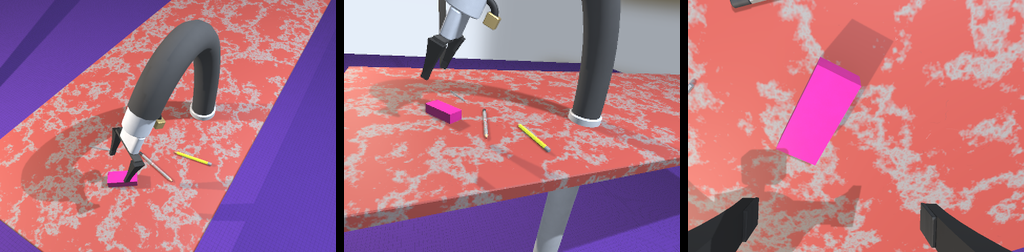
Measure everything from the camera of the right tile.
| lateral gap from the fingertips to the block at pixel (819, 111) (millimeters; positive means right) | -17 |
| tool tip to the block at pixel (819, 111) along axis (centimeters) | 7.2 |
